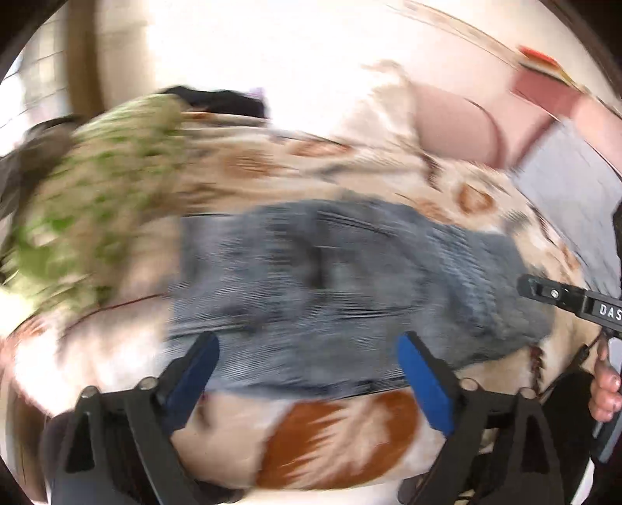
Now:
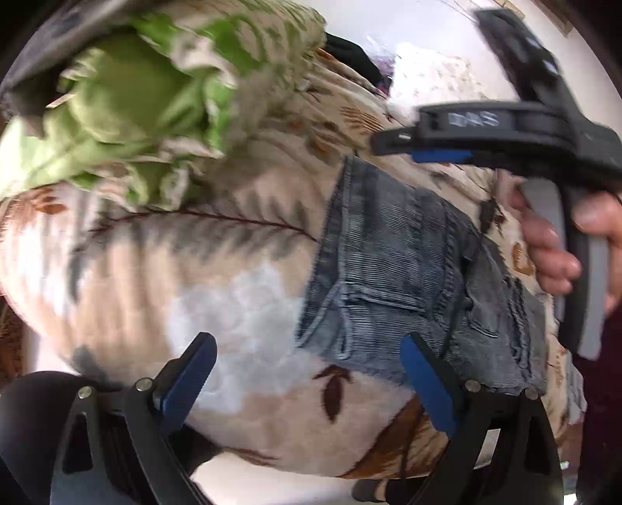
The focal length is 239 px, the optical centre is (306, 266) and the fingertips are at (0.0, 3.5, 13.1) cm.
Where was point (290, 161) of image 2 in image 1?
[157, 244]
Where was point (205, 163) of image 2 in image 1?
[93, 278]
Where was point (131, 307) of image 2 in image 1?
[83, 376]
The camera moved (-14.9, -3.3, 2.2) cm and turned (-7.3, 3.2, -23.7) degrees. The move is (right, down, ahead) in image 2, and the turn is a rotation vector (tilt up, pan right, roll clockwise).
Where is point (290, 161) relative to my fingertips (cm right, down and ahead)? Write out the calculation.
Match in image 1: (157, 244)
Lens distortion: too large to triangulate
Depth: about 21.1 cm
Right of the camera: about -1.5 cm
Down from the camera: about -10.0 cm
From the fingertips = (right, down, depth) - fingertips = (-1.5, -10.0, 21.1) - (0.0, 3.5, 13.1) = (-1.5, -13.5, 8.0) cm
If I closed now, would that point be between the fingertips? no
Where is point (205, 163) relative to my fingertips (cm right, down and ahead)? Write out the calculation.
Match in image 1: (93, 278)
Lens distortion: too large to triangulate
Depth: about 13.6 cm
Right of the camera: about -6.6 cm
Down from the camera: about -6.7 cm
From the fingertips = (right, down, depth) - fingertips = (-6.6, -6.7, 13.6) - (0.0, 3.5, 13.1) = (-6.6, -10.2, 0.5) cm
If I closed now, would that point be between the fingertips? no
